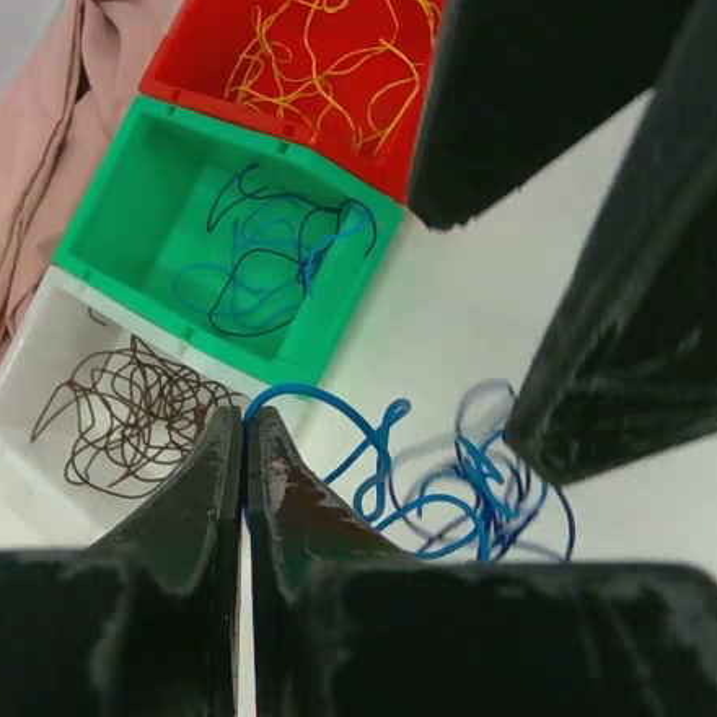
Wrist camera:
### Would taping a card over the right half of the image leave the green plastic bin at (x=137, y=237) mostly uncovered?
a: yes b: no
a: yes

### Which half of the picture (left or right) would you mask so that the part of the green plastic bin at (x=137, y=237) disappears?
a: left b: right
a: left

